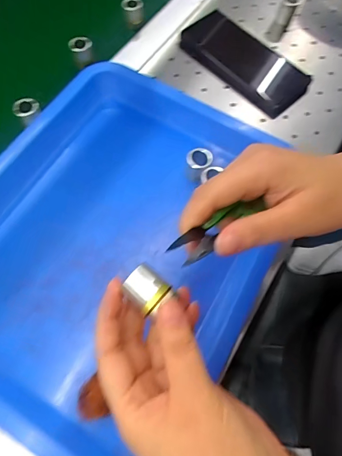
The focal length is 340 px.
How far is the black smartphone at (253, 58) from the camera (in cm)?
42.5
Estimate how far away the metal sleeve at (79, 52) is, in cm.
41.2
